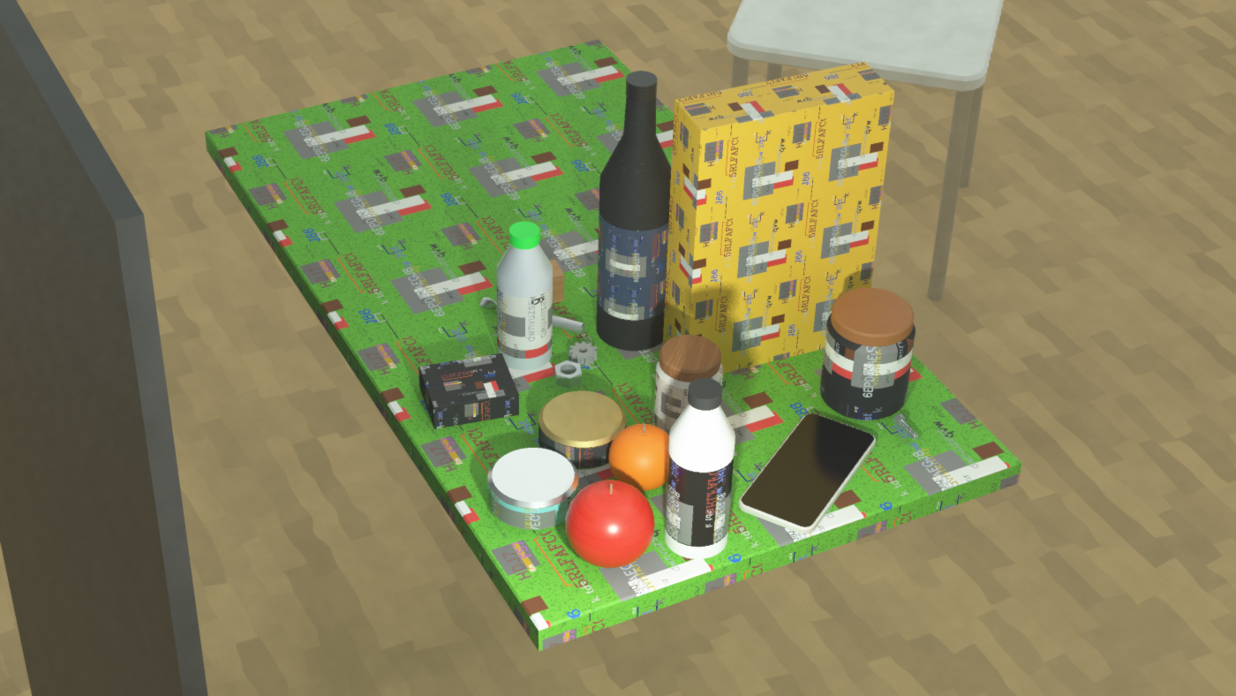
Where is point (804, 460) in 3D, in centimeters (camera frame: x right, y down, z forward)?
(18.0, 10.9, 206.4)

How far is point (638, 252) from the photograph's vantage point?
6.989ft

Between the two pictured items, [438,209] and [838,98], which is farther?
[438,209]

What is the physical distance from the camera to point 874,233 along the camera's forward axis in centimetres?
214.9

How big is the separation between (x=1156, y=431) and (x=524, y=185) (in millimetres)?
1517

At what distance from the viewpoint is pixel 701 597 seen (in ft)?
10.520

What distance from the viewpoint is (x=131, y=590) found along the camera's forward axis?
1.812 m

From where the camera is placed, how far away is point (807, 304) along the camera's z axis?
217.0 centimetres

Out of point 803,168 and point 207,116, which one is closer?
point 803,168

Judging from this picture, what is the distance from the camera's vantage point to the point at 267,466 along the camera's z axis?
341.6 cm

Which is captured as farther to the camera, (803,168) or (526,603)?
(803,168)

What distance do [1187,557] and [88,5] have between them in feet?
8.561

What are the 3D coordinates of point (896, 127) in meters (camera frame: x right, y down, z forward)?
(0.556, -0.440, 4.275)

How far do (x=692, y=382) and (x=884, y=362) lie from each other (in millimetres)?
272

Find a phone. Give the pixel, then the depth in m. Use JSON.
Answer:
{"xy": [807, 473], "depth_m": 2.048}

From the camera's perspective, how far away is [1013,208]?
13.311ft

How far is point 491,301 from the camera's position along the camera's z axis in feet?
7.382

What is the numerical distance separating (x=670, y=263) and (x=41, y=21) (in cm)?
277.5
